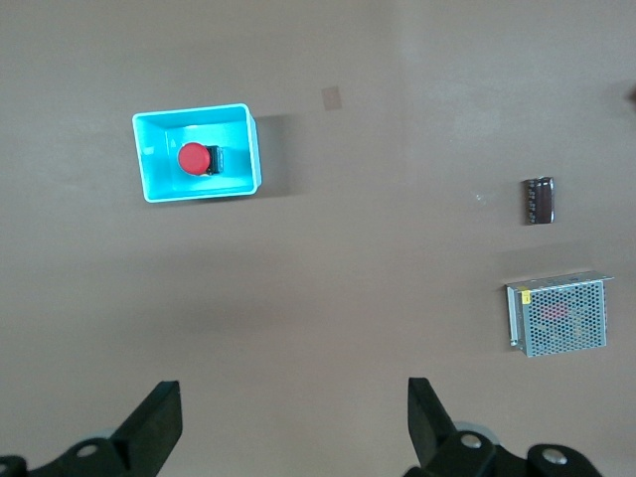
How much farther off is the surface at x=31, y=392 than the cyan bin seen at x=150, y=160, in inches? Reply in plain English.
Around 4.9 in, I think.
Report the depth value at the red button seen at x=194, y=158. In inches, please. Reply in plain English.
Its depth is about 18.4 in.
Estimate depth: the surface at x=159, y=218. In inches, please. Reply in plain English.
Approximately 22.0 in.
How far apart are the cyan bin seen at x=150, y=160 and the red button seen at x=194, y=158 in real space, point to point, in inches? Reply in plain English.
roughly 2.8 in
